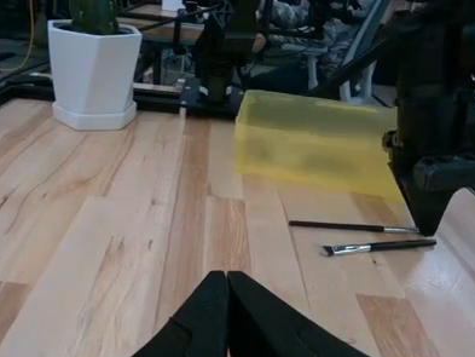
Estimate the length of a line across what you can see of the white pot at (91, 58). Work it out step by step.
Real size ≈ 13.2 cm
Opposite edges: (94, 35), (94, 128)
Apparent size = 128 − 35 = 93 px
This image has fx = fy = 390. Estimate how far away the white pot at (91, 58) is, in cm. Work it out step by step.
Depth = focal length × real size ÷ apparent size = 390 × 13.2 ÷ 93 = 55.4 cm
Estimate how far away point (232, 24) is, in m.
0.606
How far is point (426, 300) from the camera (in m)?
0.336
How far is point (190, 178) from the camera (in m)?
0.492
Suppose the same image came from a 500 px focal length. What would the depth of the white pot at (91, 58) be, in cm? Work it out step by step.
Depth = focal length × real size ÷ apparent size = 500 × 13.2 ÷ 93 = 71.0 cm
